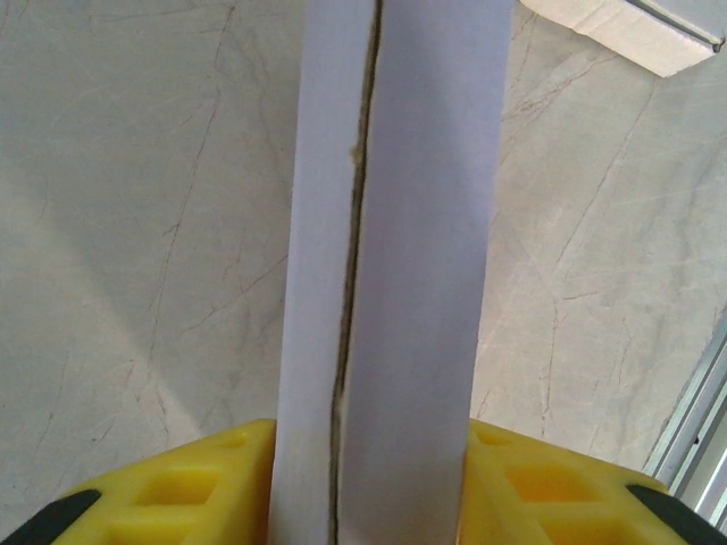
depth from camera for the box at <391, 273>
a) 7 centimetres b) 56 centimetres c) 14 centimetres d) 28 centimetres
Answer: a
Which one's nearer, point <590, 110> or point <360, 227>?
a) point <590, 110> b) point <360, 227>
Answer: b
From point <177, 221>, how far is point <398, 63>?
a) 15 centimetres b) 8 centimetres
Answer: a
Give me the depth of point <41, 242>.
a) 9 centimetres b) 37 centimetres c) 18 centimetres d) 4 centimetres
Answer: c
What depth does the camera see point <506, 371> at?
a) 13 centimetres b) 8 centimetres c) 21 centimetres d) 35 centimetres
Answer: c
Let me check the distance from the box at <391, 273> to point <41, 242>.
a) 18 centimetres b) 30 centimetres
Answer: a
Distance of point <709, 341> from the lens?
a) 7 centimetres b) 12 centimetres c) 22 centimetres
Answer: c
